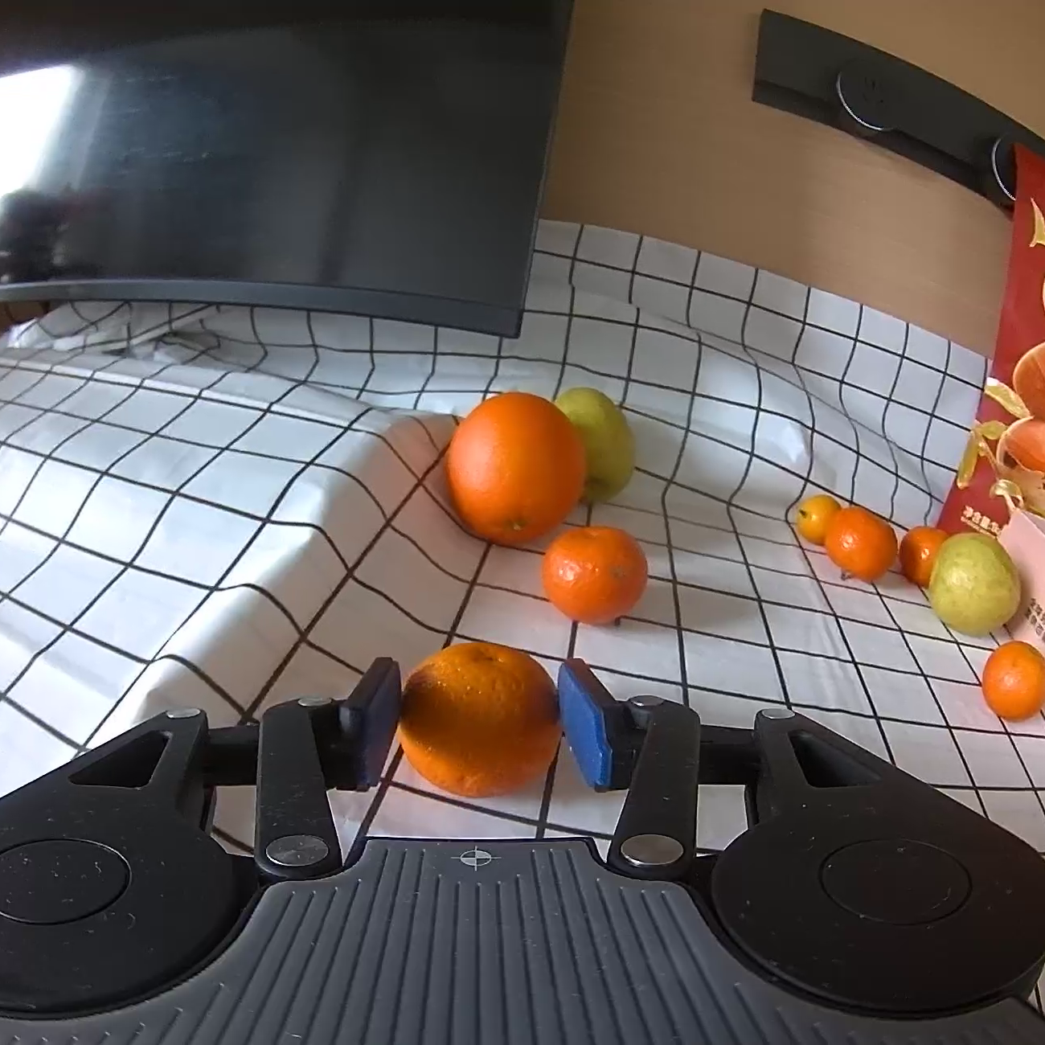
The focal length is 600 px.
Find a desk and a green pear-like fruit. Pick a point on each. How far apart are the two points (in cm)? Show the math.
Desk: at (111, 499), depth ≈ 23.3 cm
Green pear-like fruit: at (599, 443), depth ≈ 32.7 cm
Gap across the image ≈ 23.4 cm
Depth gap = 32.7 - 23.3 = 9.4 cm
Distance = √(gap across the image² + depth gap²) = √(23.4² + 9.4²) = 25.2 cm
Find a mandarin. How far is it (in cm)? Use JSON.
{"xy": [478, 718], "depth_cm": 13.1}
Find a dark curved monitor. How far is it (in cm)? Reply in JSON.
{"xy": [231, 153], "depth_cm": 31.7}
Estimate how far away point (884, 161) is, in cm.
32.4
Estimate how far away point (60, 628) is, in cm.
18.3
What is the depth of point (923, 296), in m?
0.361
